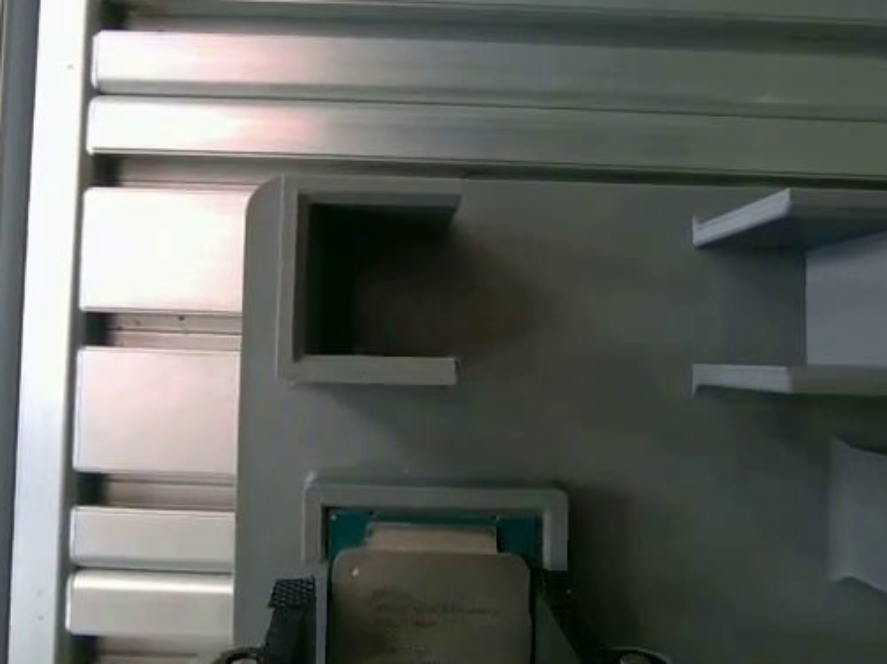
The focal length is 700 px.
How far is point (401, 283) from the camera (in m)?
0.166
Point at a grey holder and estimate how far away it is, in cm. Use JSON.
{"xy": [871, 251], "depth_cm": 14.5}
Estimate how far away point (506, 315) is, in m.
0.166
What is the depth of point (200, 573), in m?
0.173
